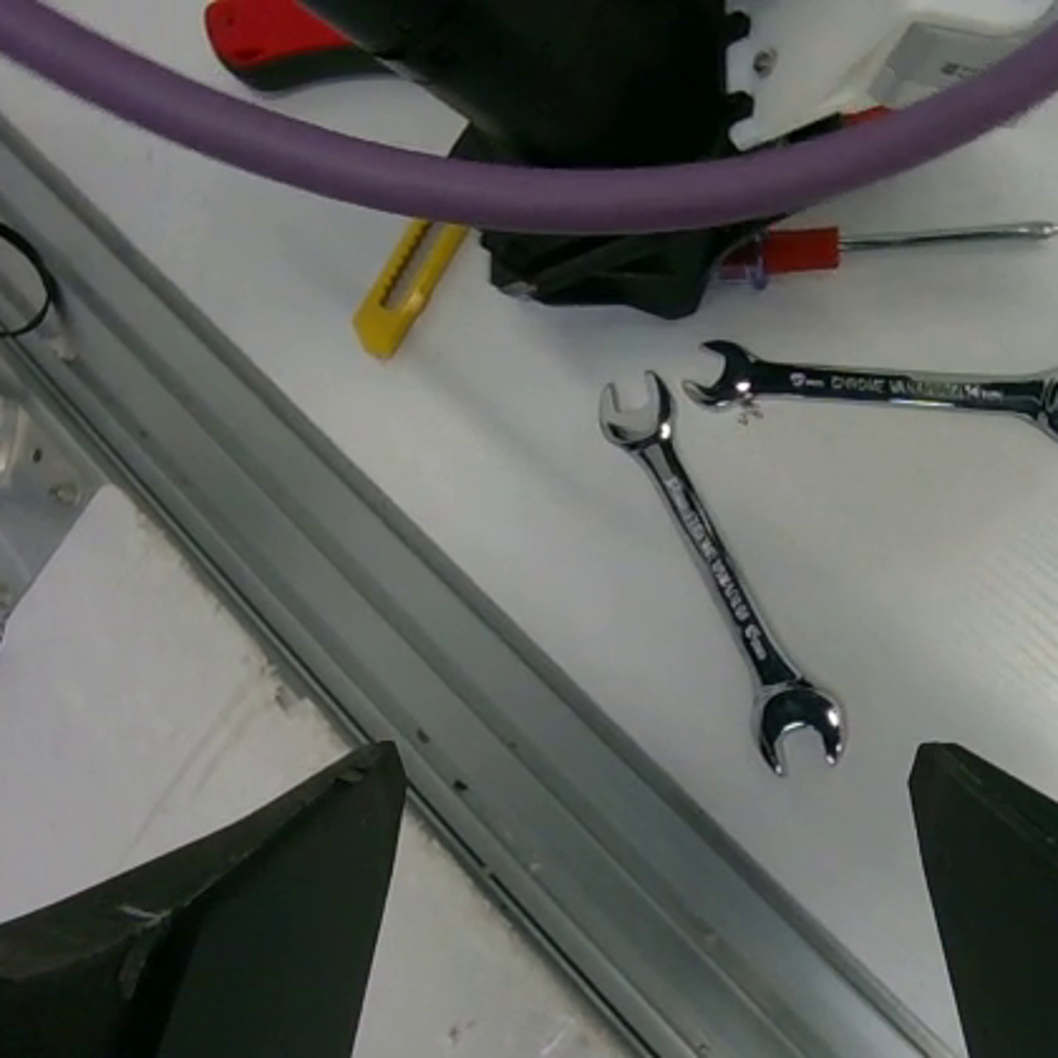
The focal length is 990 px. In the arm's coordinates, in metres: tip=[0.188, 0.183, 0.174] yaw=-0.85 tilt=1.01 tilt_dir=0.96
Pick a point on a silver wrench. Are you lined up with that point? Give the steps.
Silver wrench: pixel (792, 704)
Going straight down, the gripper lands at: (861, 749)
Gap right in the picture ≈ -0.022 m
Gap up in the picture ≈ 0.016 m
Picture right, in the arm's axes = (cos(yaw), sin(yaw)) = (cos(-0.85), sin(-0.85)) = (0.660, -0.751)
Picture up, in the arm's axes = (-sin(yaw), cos(yaw)) = (0.751, 0.660)
Move = gap right × picture right + gap up × picture up = -0.022 × (0.660, -0.751) + 0.016 × (0.751, 0.660) = (-0.003, 0.027) m
Target = tip + move = (0.188, 0.183) + (-0.003, 0.027) = (0.185, 0.210) m
Distance to move = √((-0.003)² + 0.027²) = 0.027 m
Lined up (within 0.02 m)? 0.027 ≥ 0.02, so no
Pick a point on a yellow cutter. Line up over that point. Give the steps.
Yellow cutter: pixel (384, 321)
Going straight down, the gripper lands at: (861, 749)
Gap right in the picture ≈ -0.183 m
Gap up in the picture ≈ 0.171 m
Picture right, in the arm's axes = (cos(yaw), sin(yaw)) = (cos(-0.85), sin(-0.85)) = (0.660, -0.751)
Picture up, in the arm's axes = (-sin(yaw), cos(yaw)) = (0.751, 0.660)
Move = gap right × picture right + gap up × picture up = -0.183 × (0.660, -0.751) + 0.171 × (0.751, 0.660) = (0.008, 0.250) m
Target = tip + move = (0.188, 0.183) + (0.008, 0.250) = (0.196, 0.433) m
Distance to move = √(0.008² + 0.250²) = 0.250 m
Lined up before the move (within 0.02 m)? 0.250 ≥ 0.02, so no
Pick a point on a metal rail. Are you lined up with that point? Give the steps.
Metal rail: pixel (782, 1039)
Going straight down, the gripper lands at: (861, 749)
Gap right in the picture ≈ -0.031 m
Gap up in the picture ≈ -0.096 m
Picture right, in the arm's axes = (cos(yaw), sin(yaw)) = (cos(-0.85), sin(-0.85)) = (0.660, -0.751)
Picture up, in the arm's axes = (-sin(yaw), cos(yaw)) = (0.751, 0.660)
Move = gap right × picture right + gap up × picture up = -0.031 × (0.660, -0.751) + (-0.096) × (0.751, 0.660) = (-0.093, -0.040) m
Target = tip + move = (0.188, 0.183) + (-0.093, -0.040) = (0.095, 0.143) m
Distance to move = √((-0.093)² + (-0.040)²) = 0.101 m
Lined up (within 0.02 m)? 0.101 ≥ 0.02, so no
